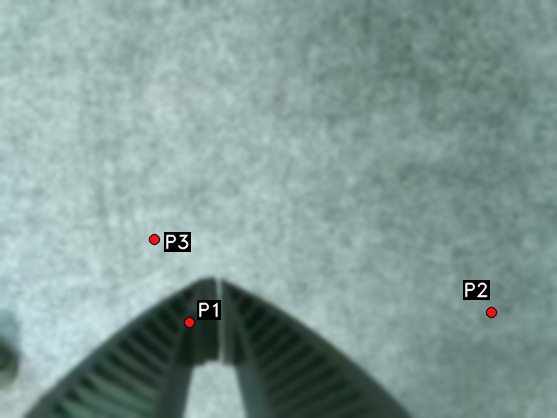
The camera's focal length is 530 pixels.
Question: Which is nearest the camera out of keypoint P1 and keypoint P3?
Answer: Keypoint P1

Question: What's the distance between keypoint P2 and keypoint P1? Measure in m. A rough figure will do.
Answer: 0.18 meters

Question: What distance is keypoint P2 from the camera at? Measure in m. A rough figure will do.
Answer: 0.25 meters

